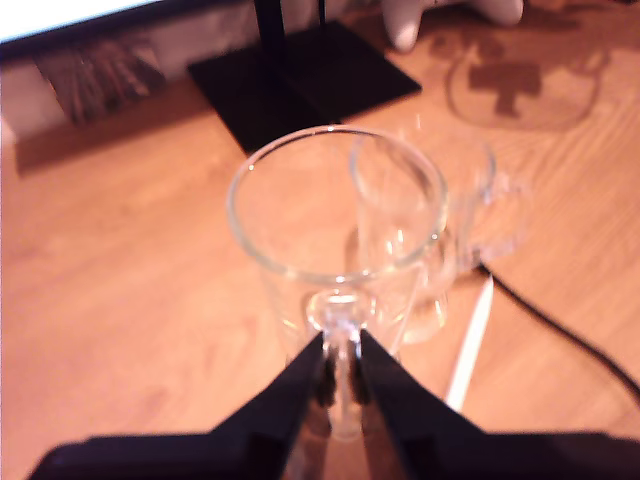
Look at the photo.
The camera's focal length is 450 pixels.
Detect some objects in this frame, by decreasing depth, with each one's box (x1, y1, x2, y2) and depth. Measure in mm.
computer monitor: [0, 0, 421, 153], 458 mm
white stylus pen: [446, 276, 493, 412], 262 mm
black cable: [478, 264, 640, 406], 248 mm

